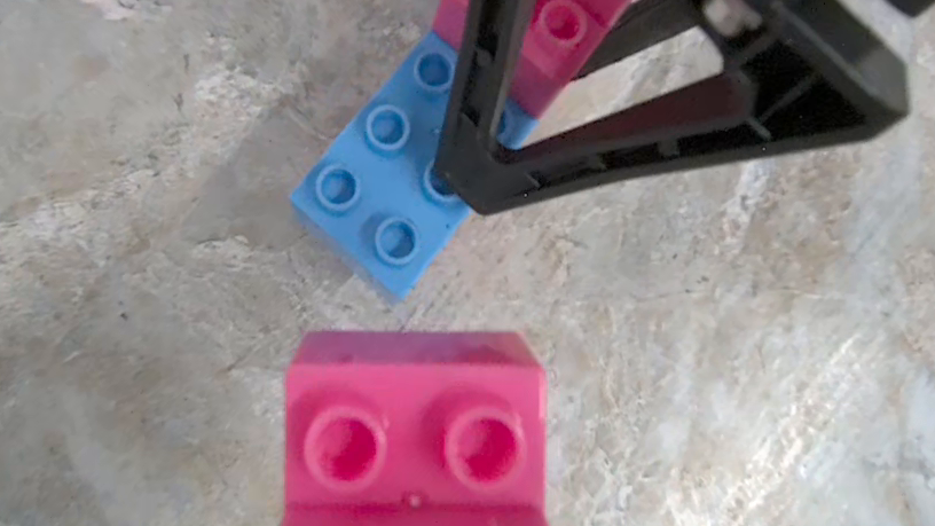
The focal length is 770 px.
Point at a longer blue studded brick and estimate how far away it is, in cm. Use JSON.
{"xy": [375, 196], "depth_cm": 16.5}
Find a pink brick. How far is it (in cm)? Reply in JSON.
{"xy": [581, 9], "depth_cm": 14.4}
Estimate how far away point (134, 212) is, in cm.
19.8
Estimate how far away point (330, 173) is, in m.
0.164
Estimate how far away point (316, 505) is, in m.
0.089
